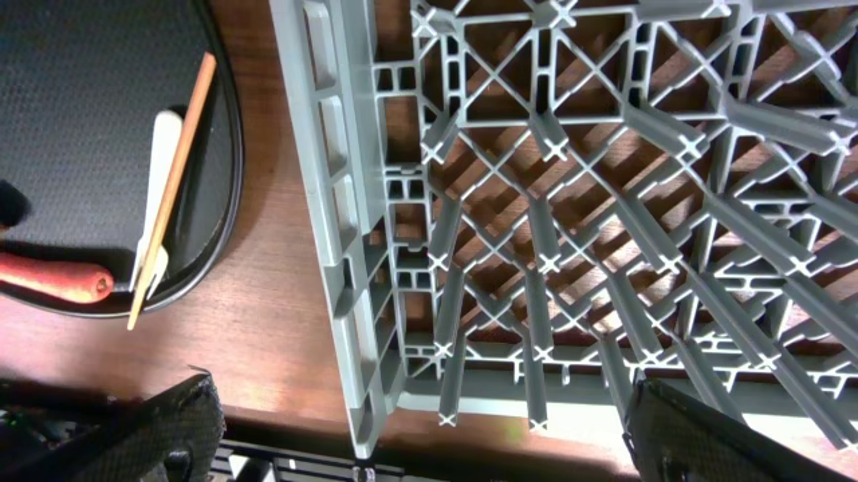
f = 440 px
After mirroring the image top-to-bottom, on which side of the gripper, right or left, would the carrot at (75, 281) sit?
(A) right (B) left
(B)
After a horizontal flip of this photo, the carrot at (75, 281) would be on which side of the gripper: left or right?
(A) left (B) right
(B)
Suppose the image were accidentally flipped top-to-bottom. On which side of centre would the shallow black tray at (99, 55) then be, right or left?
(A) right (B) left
(B)
